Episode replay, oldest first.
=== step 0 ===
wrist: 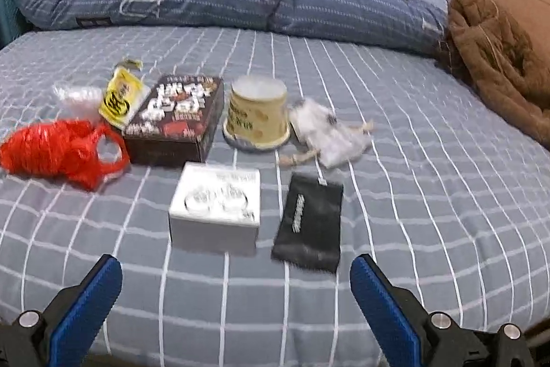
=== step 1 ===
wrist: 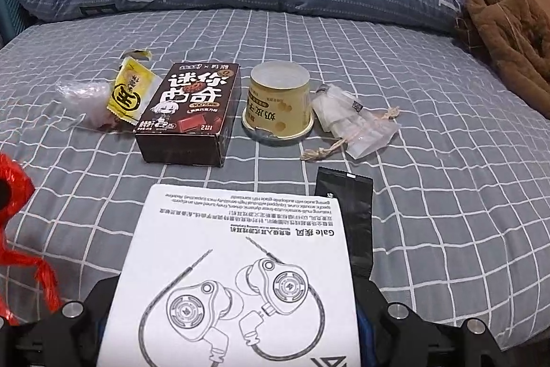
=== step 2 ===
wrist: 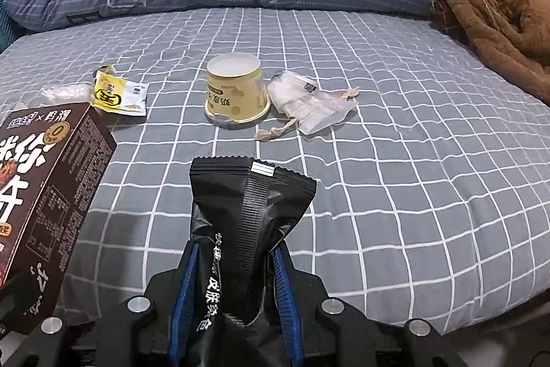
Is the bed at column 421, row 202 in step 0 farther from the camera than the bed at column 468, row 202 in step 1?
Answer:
yes
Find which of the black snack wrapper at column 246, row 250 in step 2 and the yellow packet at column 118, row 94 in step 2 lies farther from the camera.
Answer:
the yellow packet
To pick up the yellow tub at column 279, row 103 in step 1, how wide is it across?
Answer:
about 0.069 metres
